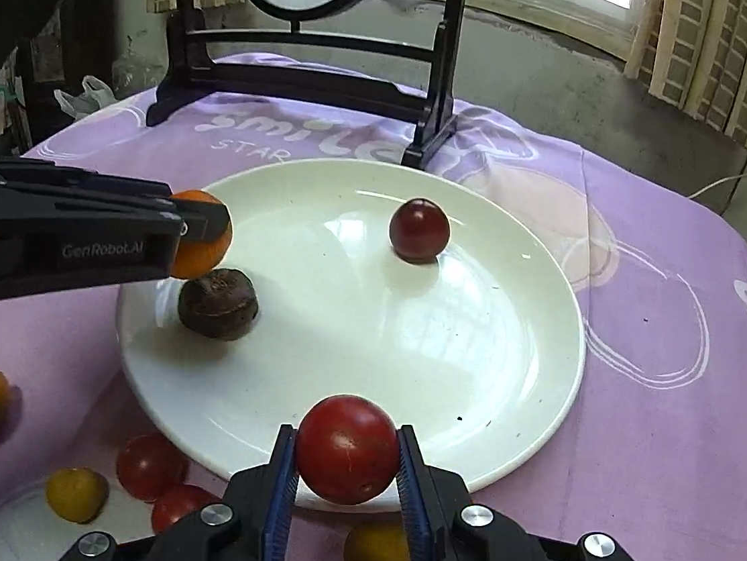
Does the dark brown wrinkled fruit at (216, 304) fall short of being as far from the camera as the red cherry tomato at (347, 440)?
no
If the image were rotated a full 360 degrees, which side would the dark brown wrinkled fruit at (216, 304) be on, right or left?
left
Would the dark brown wrinkled fruit at (216, 304) need a longer hook than the red cherry tomato at (347, 440) to pull it in to the camera?
yes
